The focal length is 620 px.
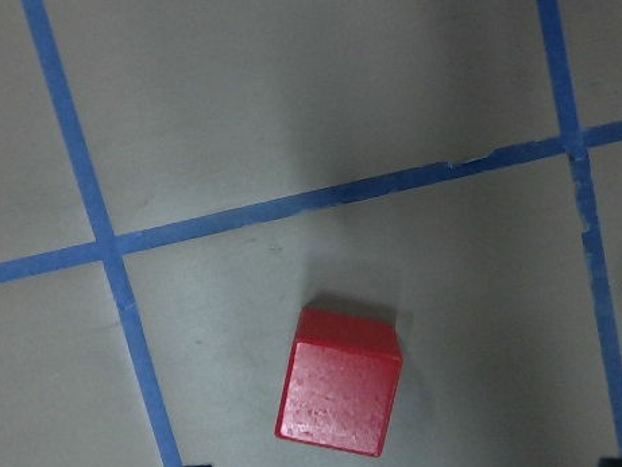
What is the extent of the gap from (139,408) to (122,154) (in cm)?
11.3

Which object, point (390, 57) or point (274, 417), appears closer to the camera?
point (390, 57)

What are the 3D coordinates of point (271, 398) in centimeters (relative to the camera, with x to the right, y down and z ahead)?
(-1.8, 7.5, 28.3)

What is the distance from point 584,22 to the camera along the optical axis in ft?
0.825

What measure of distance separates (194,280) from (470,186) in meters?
0.126

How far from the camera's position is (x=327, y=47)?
258 millimetres

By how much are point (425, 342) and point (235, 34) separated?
0.155 metres

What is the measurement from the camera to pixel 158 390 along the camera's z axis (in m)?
0.287

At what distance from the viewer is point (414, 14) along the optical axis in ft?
0.835

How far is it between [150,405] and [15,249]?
0.090m

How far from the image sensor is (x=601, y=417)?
27.8 cm

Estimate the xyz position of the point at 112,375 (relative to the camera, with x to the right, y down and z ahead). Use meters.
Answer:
(-0.088, 0.064, 0.285)

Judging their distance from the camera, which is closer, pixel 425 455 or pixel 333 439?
pixel 333 439

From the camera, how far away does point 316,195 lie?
10.56 inches

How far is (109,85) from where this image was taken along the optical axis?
26.5 centimetres

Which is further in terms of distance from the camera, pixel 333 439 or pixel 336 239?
pixel 336 239

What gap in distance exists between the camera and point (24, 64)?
0.871 feet

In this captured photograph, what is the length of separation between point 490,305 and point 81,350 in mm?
182

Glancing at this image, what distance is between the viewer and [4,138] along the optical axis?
0.888 feet

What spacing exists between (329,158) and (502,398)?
0.134 m

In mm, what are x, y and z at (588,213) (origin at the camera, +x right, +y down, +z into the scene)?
(121, -9, 264)
